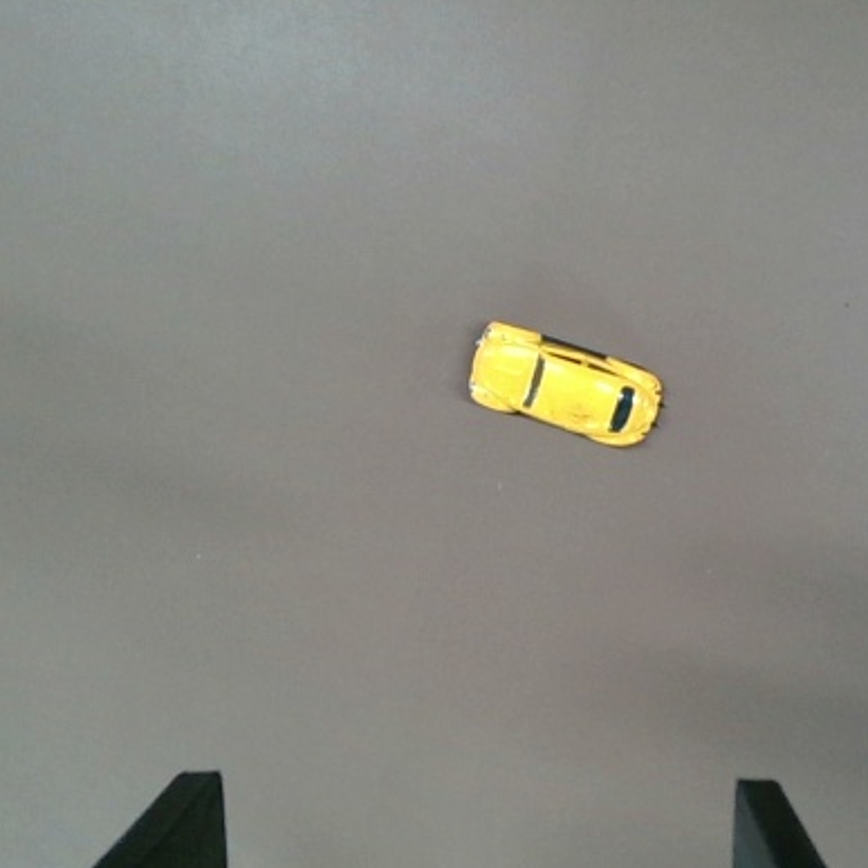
So how long's the yellow beetle car, in m? Reply in plain English.
Along its longest axis, the yellow beetle car measures 0.107 m.
How far off is the yellow beetle car from whoever took this picture, in m? Reply in plain English.
The yellow beetle car is at a depth of 0.468 m.
Hey, how wide's the yellow beetle car, in m? Reply in plain English.
The physical width of the yellow beetle car comes out to 0.045 m.
